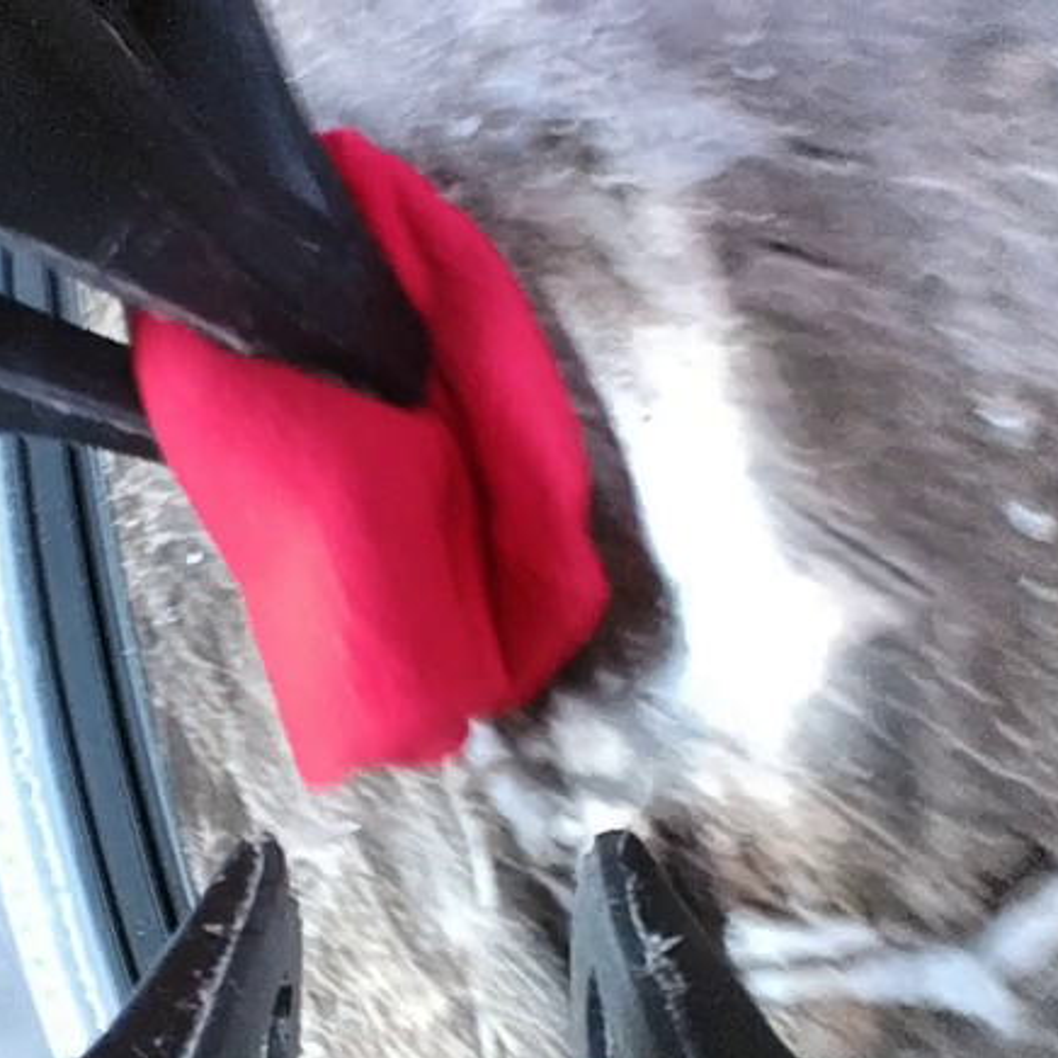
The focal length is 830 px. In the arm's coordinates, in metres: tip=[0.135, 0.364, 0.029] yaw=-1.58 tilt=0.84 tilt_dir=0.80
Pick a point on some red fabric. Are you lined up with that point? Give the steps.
Red fabric: at (413, 559)
Where the gripper would land, going straight down: (553, 826)
Offset right in the picture: about -0.001 m
Offset up in the picture: about 0.032 m
Picture right, in the arm's axes = (cos(yaw), sin(yaw)) = (cos(-1.58), sin(-1.58)) = (-0.009, -1.000)
Picture up, in the arm's axes = (-sin(yaw), cos(yaw)) = (1.000, -0.009)
Move = offset right * picture right + offset up * picture up = -0.001 * (-0.009, -1.000) + 0.032 * (1.000, -0.009) = (0.032, 0.001) m
New position = tip + move = (0.135, 0.364) + (0.032, 0.001) = (0.167, 0.365) m
Length of the move = sqrt(0.032^2 + 0.001^2) = 0.032 m
Lined up (within 0.02 m)? 0.032 >= 0.02, so no
